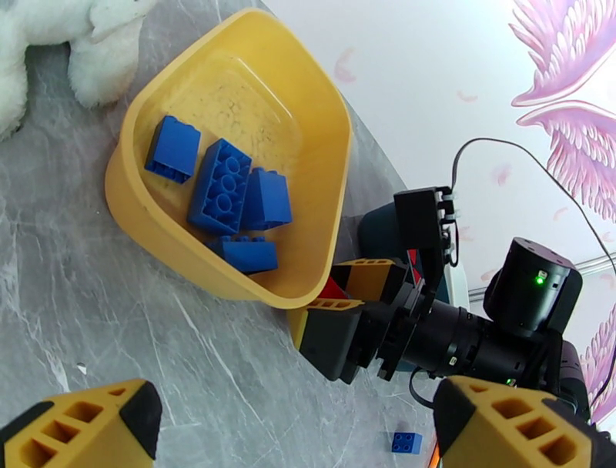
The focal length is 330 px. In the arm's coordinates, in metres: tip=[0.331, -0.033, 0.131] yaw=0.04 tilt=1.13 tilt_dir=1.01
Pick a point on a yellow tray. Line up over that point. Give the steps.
Yellow tray: at (249, 86)
Where the gripper would land: (141, 370)
Offset right in the picture ≈ 0.060 m
Offset up in the picture ≈ 0.265 m
Picture right, in the arm's axes = (cos(yaw), sin(yaw)) = (cos(0.04), sin(0.04)) = (0.999, 0.040)
Picture up, in the arm's axes = (-sin(yaw), cos(yaw)) = (-0.040, 0.999)
Move = offset right * picture right + offset up * picture up = 0.060 * (0.999, 0.040) + 0.265 * (-0.040, 0.999) = (0.049, 0.267) m
New position = tip + move = (0.331, -0.033) + (0.049, 0.267) = (0.380, 0.234) m
Length of the move = sqrt(0.049^2 + 0.267^2) = 0.271 m
Already lined up (within 0.02 m)? 0.271 >= 0.02, so no
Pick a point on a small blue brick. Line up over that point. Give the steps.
Small blue brick: at (174, 148)
Where the gripper would land: (141, 370)
Offset right in the picture ≈ -0.006 m, ignoring height (the point only appears right of the landing spot because of the viewpoint)
Offset up in the picture ≈ 0.140 m
Picture right, in the arm's axes = (cos(yaw), sin(yaw)) = (cos(0.04), sin(0.04)) = (0.999, 0.040)
Picture up, in the arm's axes = (-sin(yaw), cos(yaw)) = (-0.040, 0.999)
Move = offset right * picture right + offset up * picture up = -0.006 * (0.999, 0.040) + 0.140 * (-0.040, 0.999) = (-0.012, 0.140) m
New position = tip + move = (0.331, -0.033) + (-0.012, 0.140) = (0.319, 0.107) m
Length of the move = sqrt((-0.012)^2 + 0.140^2) = 0.141 m
Already lined up (within 0.02 m)? 0.141 >= 0.02, so no
